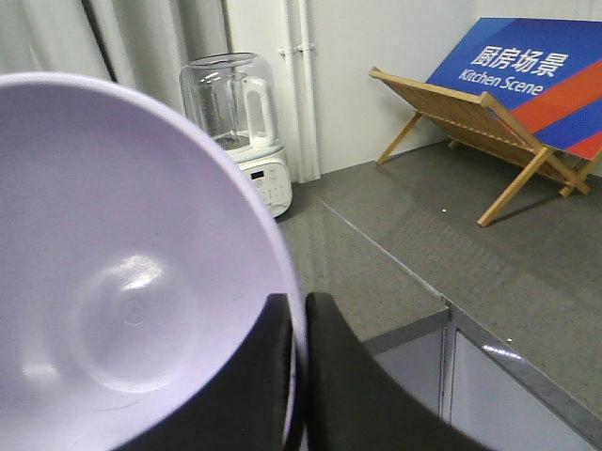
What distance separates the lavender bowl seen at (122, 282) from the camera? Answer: Close to 17.2 cm.
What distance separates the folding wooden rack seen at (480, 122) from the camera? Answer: Close to 95.2 cm.
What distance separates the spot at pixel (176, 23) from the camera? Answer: Close to 103.1 cm.
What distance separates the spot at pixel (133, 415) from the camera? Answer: Close to 15.9 cm.
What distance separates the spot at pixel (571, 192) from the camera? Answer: Close to 101.4 cm.
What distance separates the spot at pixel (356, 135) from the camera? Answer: Close to 129.2 cm.
